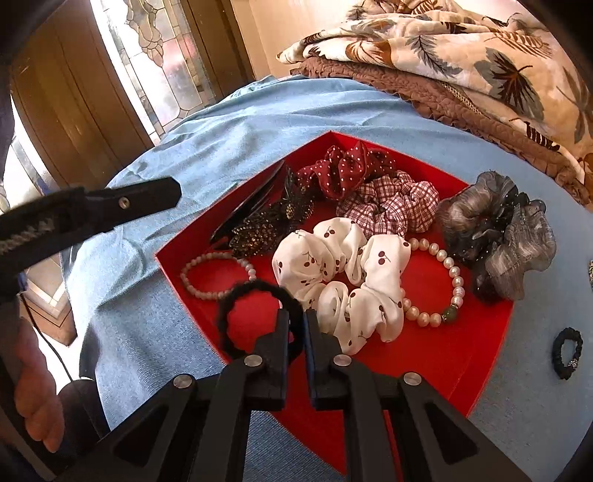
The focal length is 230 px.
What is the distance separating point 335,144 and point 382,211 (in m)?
0.13

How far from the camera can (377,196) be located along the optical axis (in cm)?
17.5

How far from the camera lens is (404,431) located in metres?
0.05

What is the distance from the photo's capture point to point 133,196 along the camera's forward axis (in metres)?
0.08

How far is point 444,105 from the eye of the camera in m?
0.29

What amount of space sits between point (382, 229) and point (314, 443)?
0.14m

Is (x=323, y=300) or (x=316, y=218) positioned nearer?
(x=323, y=300)

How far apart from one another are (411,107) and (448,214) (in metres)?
0.34

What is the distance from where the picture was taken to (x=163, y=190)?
0.10 m

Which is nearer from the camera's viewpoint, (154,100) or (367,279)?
(367,279)

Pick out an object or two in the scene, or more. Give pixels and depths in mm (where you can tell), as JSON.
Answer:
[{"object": "pearl bracelet", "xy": [444, 296]}, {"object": "red tray", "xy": [481, 356]}, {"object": "small black hair tie", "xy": [565, 352]}, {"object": "black hair clip", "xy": [259, 222], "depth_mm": 166}, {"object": "bead bracelet", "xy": [215, 274]}, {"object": "grey scrunchie", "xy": [496, 237]}]

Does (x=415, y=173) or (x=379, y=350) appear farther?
(x=415, y=173)

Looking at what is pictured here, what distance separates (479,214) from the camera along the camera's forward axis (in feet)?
0.41

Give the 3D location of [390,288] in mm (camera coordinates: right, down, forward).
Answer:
(52, 17, 112)

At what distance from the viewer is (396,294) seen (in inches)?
4.36

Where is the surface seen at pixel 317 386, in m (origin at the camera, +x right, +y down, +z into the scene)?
(0.009, 0.045, 0.069)

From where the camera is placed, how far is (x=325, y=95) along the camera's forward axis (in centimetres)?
39.9

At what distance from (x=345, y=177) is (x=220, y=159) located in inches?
8.77
